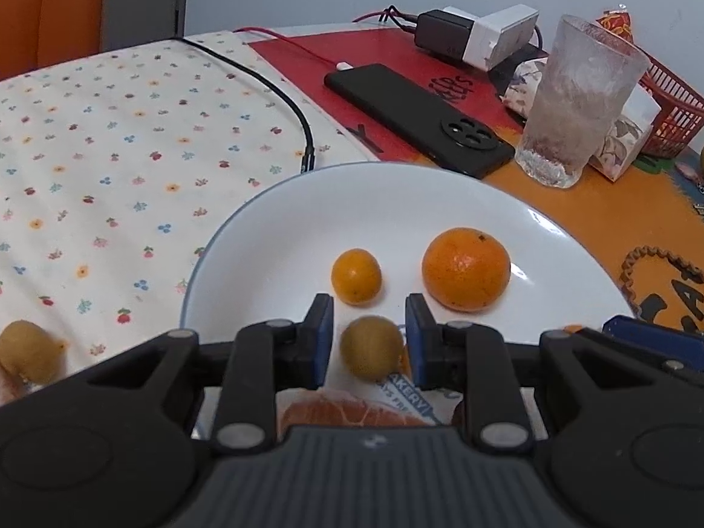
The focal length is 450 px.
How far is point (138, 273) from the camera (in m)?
0.20
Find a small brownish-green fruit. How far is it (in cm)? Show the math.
Position in the image: (371, 346)
Endpoints: (358, 318), (386, 379)
Apparent span = √((386 − 358)² + (379 − 318)²) = 67 px
Physical span ≈ 2.8 cm
Distance = focal length × physical span ÷ apparent span = 450 × 2.8 ÷ 67 = 18.8 cm
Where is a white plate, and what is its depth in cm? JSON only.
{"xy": [282, 218], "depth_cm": 20.6}
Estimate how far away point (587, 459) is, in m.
0.05
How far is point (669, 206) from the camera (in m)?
0.38
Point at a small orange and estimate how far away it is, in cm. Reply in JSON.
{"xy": [356, 276], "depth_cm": 19.9}
